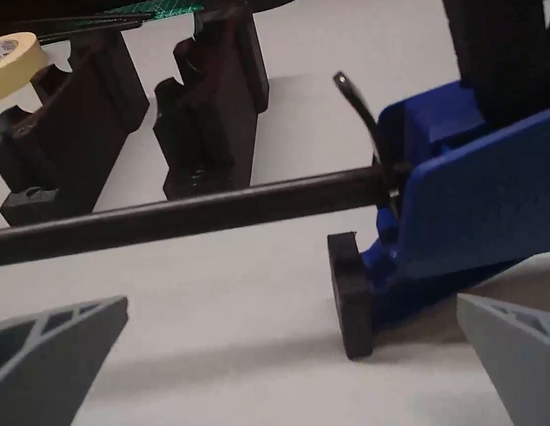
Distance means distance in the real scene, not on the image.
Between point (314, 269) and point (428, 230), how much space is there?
8.2cm

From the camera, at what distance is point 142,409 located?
16.6cm

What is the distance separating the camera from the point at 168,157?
213mm

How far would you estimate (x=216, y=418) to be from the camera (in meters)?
0.158

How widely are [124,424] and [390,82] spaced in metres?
0.231

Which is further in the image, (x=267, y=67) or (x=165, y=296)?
(x=267, y=67)

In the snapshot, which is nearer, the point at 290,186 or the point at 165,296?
the point at 290,186

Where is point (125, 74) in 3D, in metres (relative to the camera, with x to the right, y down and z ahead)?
(-0.095, -0.086, 0.295)

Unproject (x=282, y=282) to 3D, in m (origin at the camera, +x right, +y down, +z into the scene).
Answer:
(0.003, 0.028, 0.193)

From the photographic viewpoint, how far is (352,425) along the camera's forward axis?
0.148m

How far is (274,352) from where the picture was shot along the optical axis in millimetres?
172

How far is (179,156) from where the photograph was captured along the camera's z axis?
0.212 metres

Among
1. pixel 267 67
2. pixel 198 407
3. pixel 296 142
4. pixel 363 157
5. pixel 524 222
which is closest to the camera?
pixel 524 222

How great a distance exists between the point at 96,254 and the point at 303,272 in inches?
3.99

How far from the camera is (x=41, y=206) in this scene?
0.735ft

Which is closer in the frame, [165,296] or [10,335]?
[10,335]

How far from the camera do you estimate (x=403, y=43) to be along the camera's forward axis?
1.056 feet

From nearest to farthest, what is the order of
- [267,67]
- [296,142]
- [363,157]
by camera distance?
[363,157] → [296,142] → [267,67]

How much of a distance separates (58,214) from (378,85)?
0.194 meters

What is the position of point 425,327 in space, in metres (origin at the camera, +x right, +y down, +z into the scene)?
(0.052, 0.040, 0.165)

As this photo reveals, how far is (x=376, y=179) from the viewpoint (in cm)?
12.4

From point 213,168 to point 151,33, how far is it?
283mm

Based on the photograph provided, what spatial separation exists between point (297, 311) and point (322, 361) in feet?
0.076
